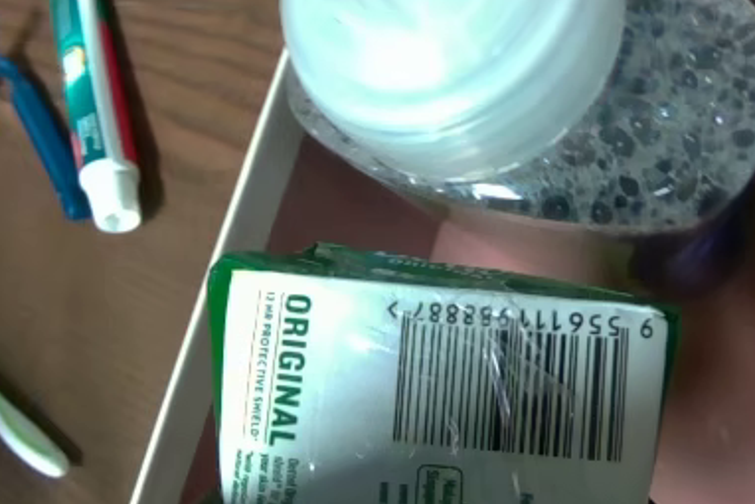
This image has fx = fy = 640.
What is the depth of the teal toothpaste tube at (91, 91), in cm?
25.8
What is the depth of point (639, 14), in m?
0.086
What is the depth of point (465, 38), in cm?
6.6
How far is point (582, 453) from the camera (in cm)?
7.2
